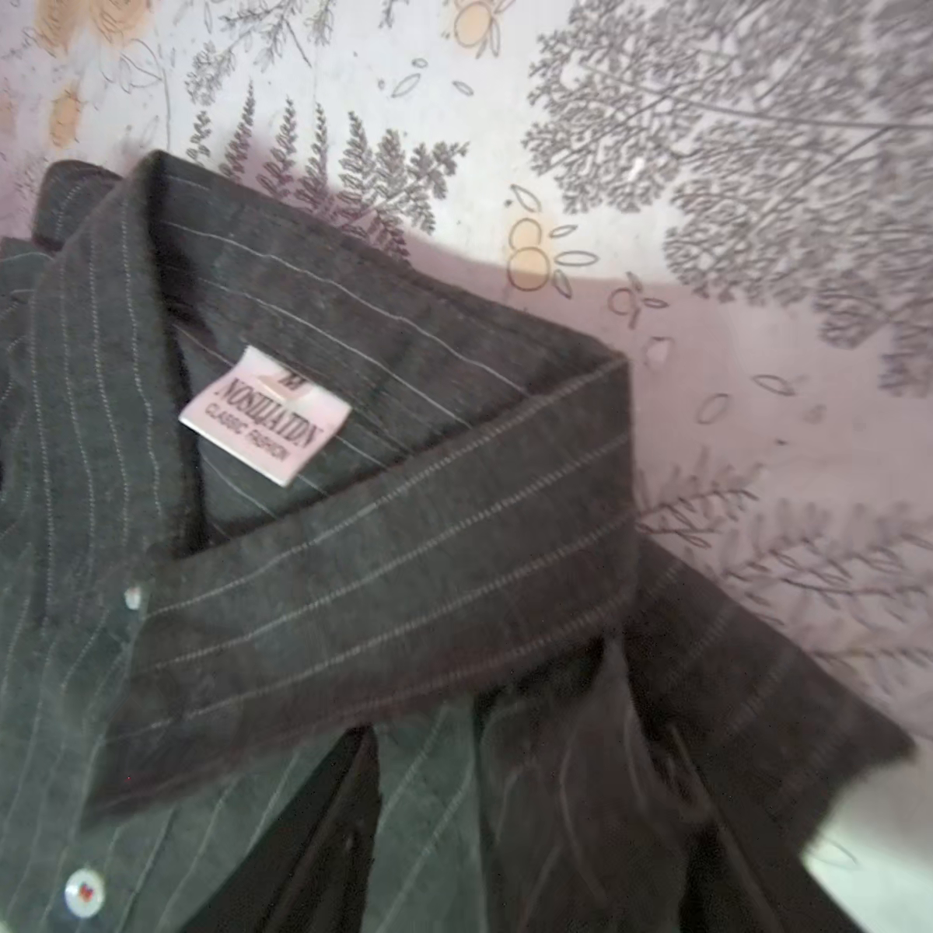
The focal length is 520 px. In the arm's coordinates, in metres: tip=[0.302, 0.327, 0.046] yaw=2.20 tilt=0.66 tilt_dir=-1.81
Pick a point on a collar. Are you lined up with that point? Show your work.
Collar: pixel (397, 549)
Going straight down, the gripper lands at: (576, 684)
Error right in the picture ≈ -0.031 m
Error up in the picture ≈ 0.032 m
Picture right, in the arm's axes = (cos(yaw), sin(yaw)) = (cos(2.20), sin(2.20)) = (-0.589, 0.808)
Picture up, in the arm's axes = (-sin(yaw), cos(yaw)) = (-0.808, -0.589)
Move = error right × picture right + error up × picture up = -0.031 × (-0.589, 0.808) + 0.032 × (-0.808, -0.589) = (-0.008, -0.044) m
Target = tip + move = (0.302, 0.327) + (-0.008, -0.044) = (0.294, 0.283) m
Distance to move = √((-0.008)² + (-0.044)²) = 0.045 m
Lined up (within 0.02 m)? 0.045 ≥ 0.02, so no
